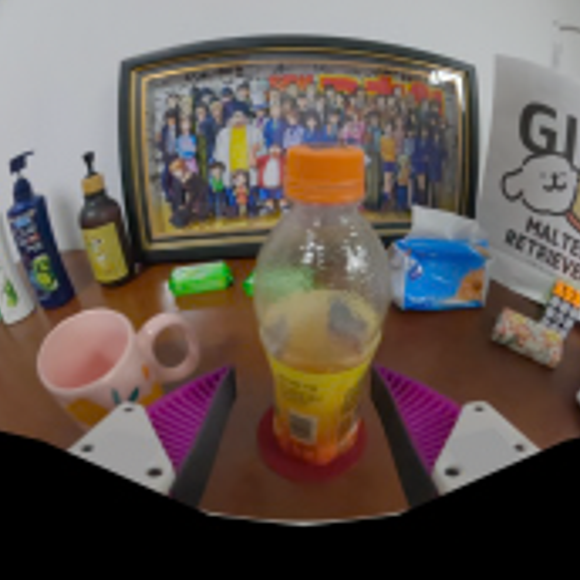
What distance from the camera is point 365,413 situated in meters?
0.242

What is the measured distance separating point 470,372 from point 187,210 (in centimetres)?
45.0

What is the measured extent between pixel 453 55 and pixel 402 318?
53.5 centimetres

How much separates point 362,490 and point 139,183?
48.6 cm

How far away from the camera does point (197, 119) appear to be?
37.8 centimetres

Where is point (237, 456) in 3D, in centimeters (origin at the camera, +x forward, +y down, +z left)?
(21.2, 13.9, 4.4)

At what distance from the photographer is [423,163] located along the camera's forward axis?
1.415 feet

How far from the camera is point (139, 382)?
19.1 cm

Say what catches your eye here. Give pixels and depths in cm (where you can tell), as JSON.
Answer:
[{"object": "blue tissue pack", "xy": [443, 271], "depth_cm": 33.8}, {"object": "dark-framed group photograph", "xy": [298, 139]}, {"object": "brown wooden tabletop", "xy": [230, 463], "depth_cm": 20.6}, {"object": "pink ceramic mug", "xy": [96, 365], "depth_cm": 23.3}, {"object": "desk", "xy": [386, 473], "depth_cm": 19.0}]

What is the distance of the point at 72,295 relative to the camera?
0.384 m

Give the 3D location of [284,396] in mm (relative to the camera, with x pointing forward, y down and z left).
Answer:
(156, 59, 3)

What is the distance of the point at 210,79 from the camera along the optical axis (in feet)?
1.161

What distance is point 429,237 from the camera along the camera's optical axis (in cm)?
32.0

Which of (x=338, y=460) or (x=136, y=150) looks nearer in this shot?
(x=338, y=460)

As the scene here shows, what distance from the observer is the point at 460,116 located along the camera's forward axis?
0.385 metres

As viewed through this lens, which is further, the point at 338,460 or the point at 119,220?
the point at 119,220

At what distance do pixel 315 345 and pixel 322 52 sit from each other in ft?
1.446

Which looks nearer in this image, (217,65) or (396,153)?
(217,65)
